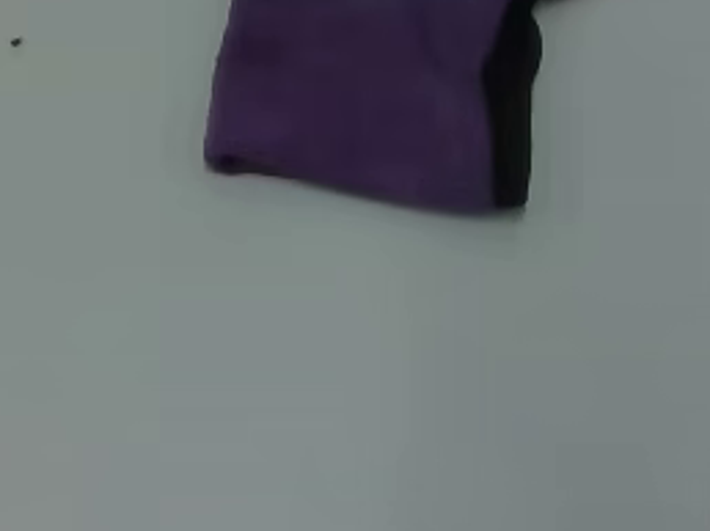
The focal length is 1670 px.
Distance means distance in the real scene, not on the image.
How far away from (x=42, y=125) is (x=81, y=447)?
0.409 ft

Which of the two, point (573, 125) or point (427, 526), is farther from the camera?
point (573, 125)

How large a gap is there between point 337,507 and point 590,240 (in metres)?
0.13

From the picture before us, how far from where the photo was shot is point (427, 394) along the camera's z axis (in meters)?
0.53

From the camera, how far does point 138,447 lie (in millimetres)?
514

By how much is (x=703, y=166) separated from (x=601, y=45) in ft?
0.20

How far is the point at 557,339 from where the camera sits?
0.54 metres

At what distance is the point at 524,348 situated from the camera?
0.54m

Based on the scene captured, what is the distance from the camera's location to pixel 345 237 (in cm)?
55.7

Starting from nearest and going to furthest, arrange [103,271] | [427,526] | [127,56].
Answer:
[427,526], [103,271], [127,56]

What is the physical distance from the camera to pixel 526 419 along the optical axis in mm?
525

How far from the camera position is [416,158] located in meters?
0.57

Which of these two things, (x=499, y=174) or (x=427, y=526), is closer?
(x=427, y=526)

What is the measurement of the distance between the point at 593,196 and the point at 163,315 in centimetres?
15.1

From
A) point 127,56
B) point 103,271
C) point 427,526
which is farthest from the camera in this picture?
point 127,56

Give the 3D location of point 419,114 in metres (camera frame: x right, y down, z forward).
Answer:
(0.022, -0.052, 0.574)

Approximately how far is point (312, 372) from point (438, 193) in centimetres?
7.8

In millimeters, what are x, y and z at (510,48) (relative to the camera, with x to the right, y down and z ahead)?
(55, -77, 588)

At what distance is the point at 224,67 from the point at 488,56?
0.09 metres

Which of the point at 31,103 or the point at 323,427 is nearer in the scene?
the point at 323,427

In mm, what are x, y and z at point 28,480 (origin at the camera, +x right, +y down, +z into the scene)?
(-99, 65, 508)

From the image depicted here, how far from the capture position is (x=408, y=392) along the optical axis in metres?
0.53

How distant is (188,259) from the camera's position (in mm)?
550
